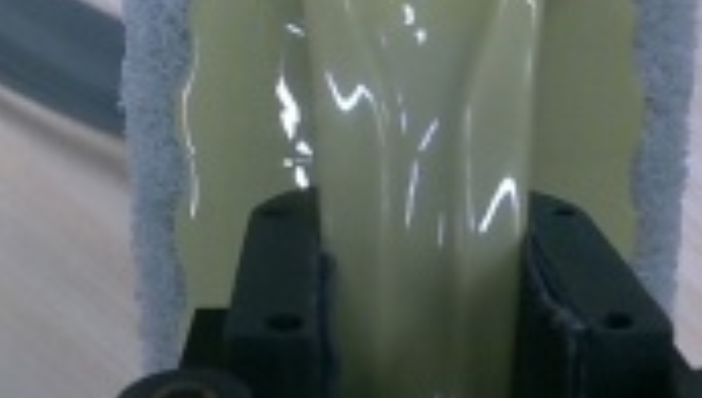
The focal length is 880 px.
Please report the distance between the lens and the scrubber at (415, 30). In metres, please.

Somewhere near 0.092 metres.

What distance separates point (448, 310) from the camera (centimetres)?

Its depth is about 9.1 centimetres.

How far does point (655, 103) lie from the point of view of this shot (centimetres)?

Approximately 11.9 centimetres.

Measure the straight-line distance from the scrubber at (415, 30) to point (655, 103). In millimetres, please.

Best guess: 43 millimetres.

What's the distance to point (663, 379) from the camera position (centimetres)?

I'd say 7.8 centimetres.

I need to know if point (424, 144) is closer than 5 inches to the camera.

Yes

